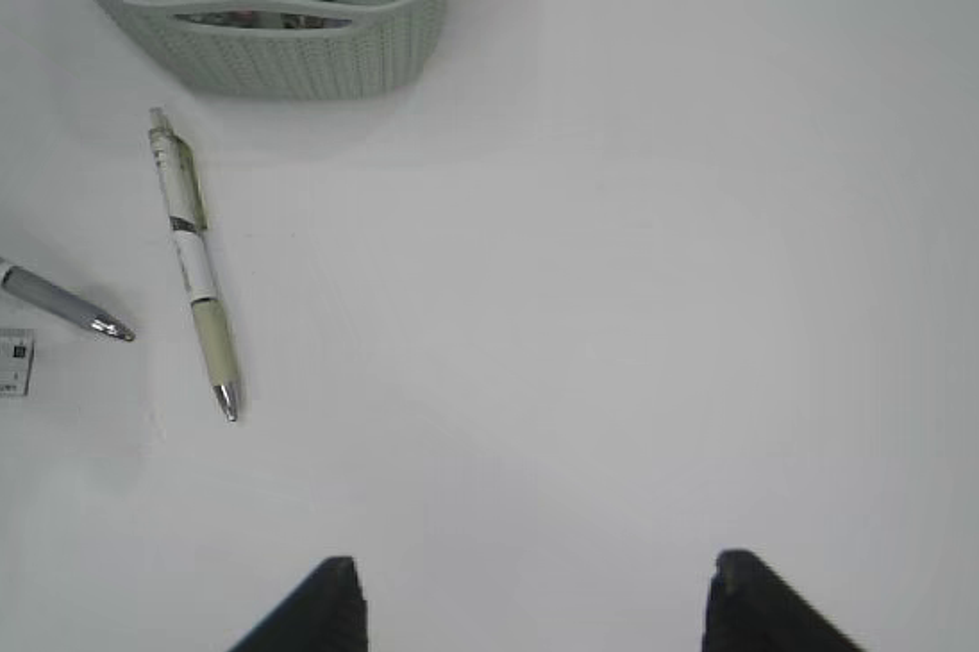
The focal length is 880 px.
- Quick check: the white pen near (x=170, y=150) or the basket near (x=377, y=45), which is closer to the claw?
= basket
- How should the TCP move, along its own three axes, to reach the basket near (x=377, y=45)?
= 5.8 cm left, 5.4 cm up and 29.2 cm forward
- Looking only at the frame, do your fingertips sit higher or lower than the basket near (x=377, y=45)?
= lower
